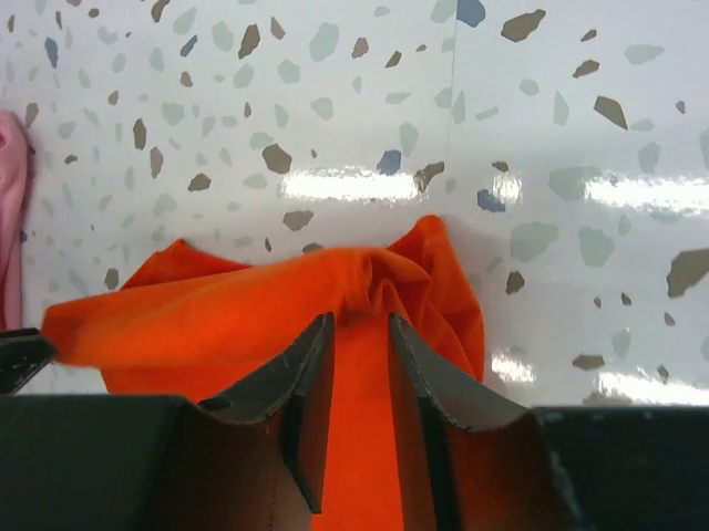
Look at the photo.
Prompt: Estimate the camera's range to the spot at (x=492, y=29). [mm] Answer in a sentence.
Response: Looking through the camera, the spot at (x=492, y=29) is about 204 mm away.

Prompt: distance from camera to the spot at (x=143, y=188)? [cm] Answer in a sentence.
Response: Relative to the camera, the spot at (x=143, y=188) sits at a depth of 30.4 cm.

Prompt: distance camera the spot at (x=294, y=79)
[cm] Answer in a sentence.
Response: From where the picture was taken, the spot at (x=294, y=79) is about 24.7 cm away.

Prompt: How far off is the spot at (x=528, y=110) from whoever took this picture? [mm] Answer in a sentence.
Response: In this image, the depth of the spot at (x=528, y=110) is roughly 204 mm.

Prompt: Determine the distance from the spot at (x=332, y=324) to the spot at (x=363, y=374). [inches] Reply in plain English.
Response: Straight-line distance, the spot at (x=332, y=324) to the spot at (x=363, y=374): 3.5 in.

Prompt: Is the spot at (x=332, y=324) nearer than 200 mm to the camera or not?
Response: Yes.

